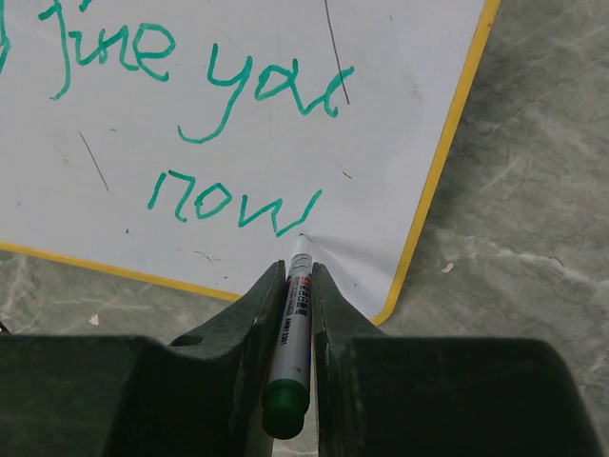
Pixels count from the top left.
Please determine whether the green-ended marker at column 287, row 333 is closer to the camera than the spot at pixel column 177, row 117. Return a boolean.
true
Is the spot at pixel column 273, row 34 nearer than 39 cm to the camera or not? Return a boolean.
true
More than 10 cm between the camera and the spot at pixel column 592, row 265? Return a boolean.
true
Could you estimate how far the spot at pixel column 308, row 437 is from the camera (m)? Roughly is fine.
Depth: 0.24 m.
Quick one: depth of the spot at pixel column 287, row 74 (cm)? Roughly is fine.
Close to 17 cm.
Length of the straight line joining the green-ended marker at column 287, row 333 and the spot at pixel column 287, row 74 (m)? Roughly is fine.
Estimated: 0.12 m.
